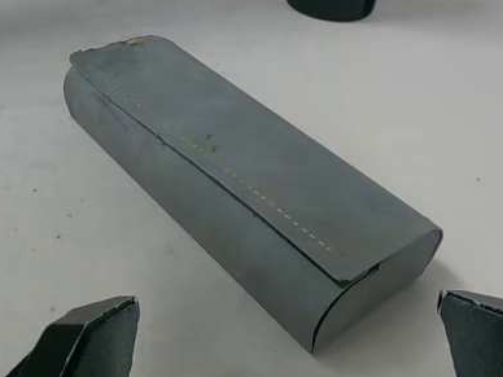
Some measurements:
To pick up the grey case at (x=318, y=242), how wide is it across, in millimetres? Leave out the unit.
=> 50
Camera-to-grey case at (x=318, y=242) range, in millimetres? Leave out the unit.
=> 132
